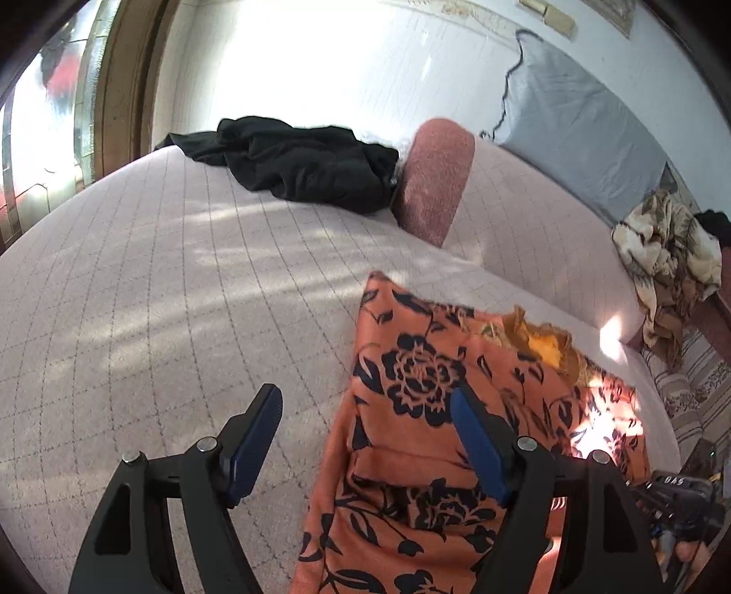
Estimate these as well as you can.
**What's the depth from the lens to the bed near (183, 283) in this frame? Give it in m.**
0.210 metres, roughly.

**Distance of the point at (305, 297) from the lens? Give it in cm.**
The depth is 24.9 centimetres.

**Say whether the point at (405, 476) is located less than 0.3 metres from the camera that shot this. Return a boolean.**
True

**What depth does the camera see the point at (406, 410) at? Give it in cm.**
Maybe 17.2 centimetres.

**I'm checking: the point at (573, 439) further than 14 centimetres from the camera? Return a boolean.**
True

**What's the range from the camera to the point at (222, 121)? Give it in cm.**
39.3 centimetres from the camera.

